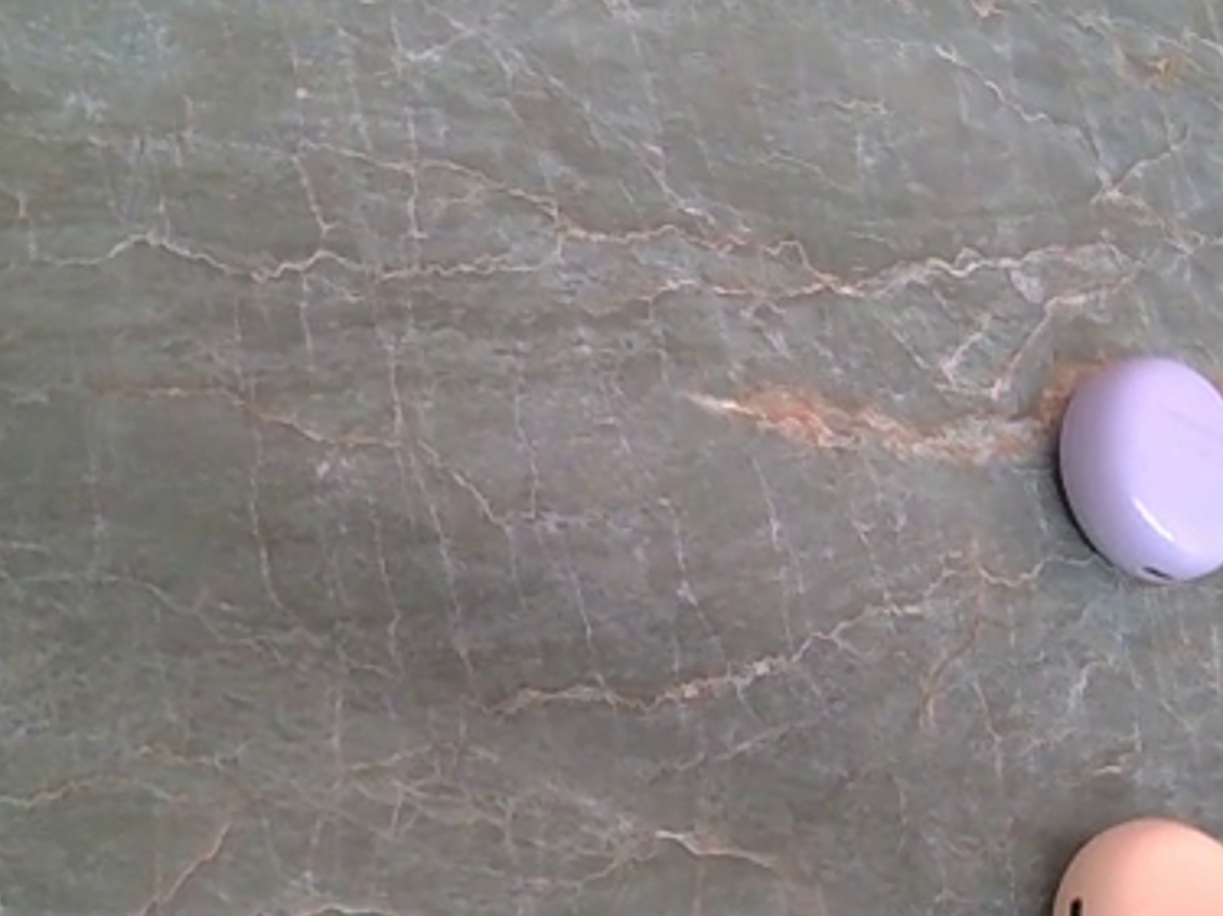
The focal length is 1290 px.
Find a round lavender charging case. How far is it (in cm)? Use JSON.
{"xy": [1156, 464], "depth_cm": 26.5}
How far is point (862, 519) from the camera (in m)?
0.246
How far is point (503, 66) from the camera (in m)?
0.226
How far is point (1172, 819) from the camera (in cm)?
27.4
